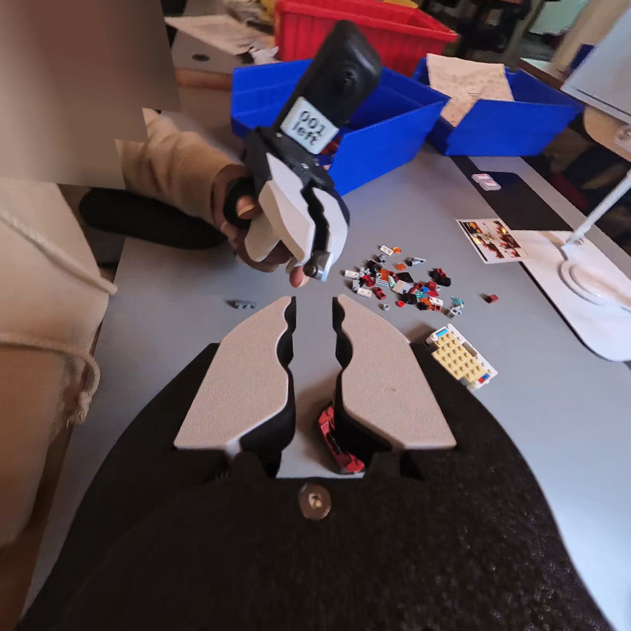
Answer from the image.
<question>i need the depth for the grey table at <171, 307>
Give it in centimeters. A rough figure will do. Answer in a sentence.</question>
<answer>Measured from the camera, the grey table at <171, 307> is 27 centimetres away.</answer>
<question>For the instruction sheet at <491, 240> and point <310, 26>, which is farther from the camera? Answer in a sentence.</question>
<answer>Comparing how far the instruction sheet at <491, 240> and point <310, 26> are from the camera, the farther is point <310, 26>.</answer>
<question>Relative to the camera, is the tan plate at <461, 358> farther off than point <187, 234>?</question>
<answer>no</answer>
<question>Find the real distance, not the image one, between point <187, 234> and the instruction sheet at <491, 240>. Give it in centimeters. A rough figure will do. Answer in a sentence.</question>
<answer>The distance of point <187, 234> from the instruction sheet at <491, 240> is about 43 centimetres.</answer>
